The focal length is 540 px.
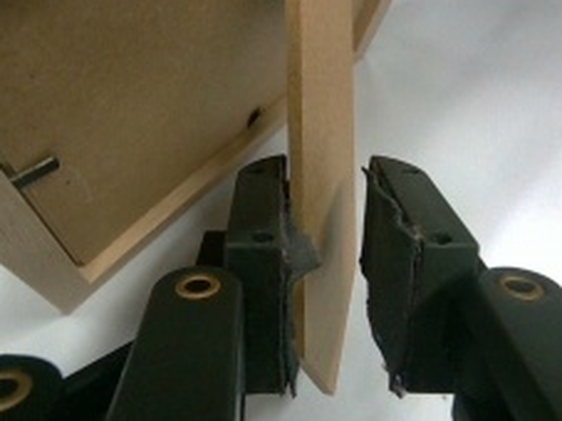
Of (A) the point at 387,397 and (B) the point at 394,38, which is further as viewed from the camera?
(B) the point at 394,38

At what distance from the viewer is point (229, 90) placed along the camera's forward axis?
13.1 cm

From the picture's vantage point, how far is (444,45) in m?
0.18

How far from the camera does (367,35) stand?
17.0 cm

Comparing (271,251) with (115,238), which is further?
(115,238)

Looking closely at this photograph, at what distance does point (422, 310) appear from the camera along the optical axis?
0.07 metres

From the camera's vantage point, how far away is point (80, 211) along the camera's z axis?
4.53 inches

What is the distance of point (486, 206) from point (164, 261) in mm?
92

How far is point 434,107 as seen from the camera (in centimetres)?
17.0

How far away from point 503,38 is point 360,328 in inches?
4.64

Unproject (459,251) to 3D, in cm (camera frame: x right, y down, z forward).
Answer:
(2.2, 0.5, 6.7)

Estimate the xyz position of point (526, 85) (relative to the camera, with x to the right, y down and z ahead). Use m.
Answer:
(0.081, -0.041, 0.176)

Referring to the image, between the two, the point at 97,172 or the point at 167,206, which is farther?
the point at 167,206

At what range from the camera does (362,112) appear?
0.17m

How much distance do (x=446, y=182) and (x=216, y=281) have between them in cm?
10.8

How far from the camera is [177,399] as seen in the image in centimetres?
5.1

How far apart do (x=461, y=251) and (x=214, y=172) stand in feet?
0.31
